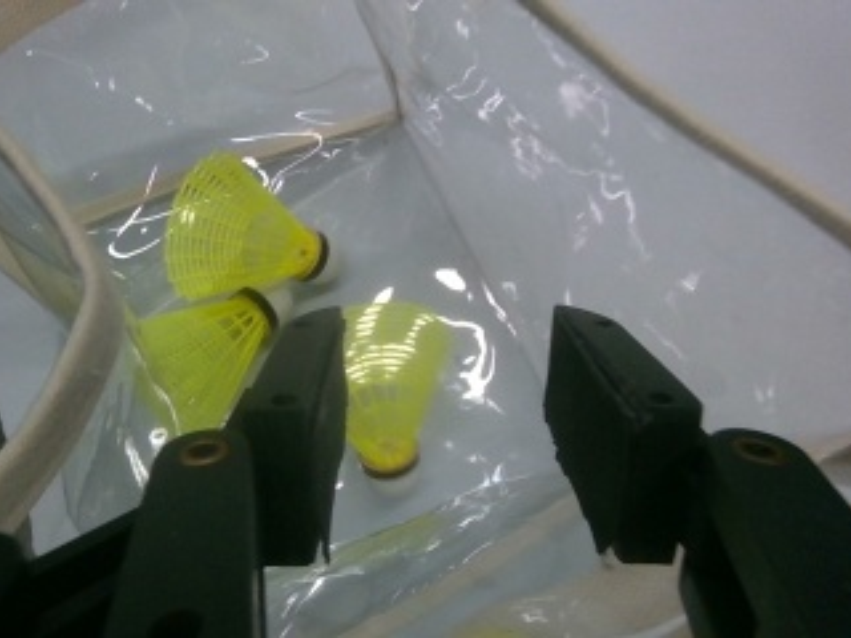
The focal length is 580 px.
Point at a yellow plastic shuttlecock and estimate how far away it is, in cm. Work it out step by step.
Pixel: (240, 245)
Opposite edges: (236, 158), (253, 284)
Apparent span = sqrt((253 - 236)^2 + (284 - 158)^2) = 127 px
True span ≈ 5.7 cm
Distance = focal length * true span / apparent span = 580 * 5.7 / 127 = 26.0 cm
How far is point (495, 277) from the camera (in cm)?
33.0
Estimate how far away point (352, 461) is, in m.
0.286
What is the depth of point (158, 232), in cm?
29.9
